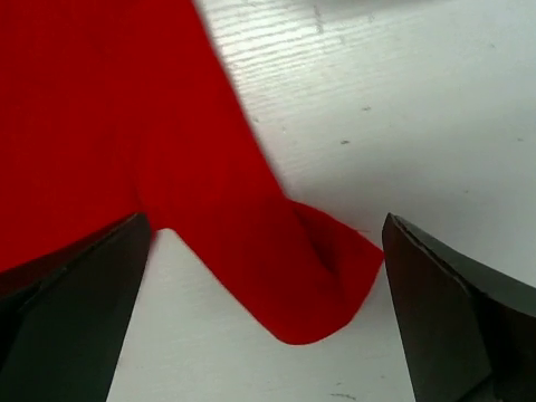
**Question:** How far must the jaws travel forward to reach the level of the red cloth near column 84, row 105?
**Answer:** 112 mm

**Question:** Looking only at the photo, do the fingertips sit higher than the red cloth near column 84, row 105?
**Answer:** no

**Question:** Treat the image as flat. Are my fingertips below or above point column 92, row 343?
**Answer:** above

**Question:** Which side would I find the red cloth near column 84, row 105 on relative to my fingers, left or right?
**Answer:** left

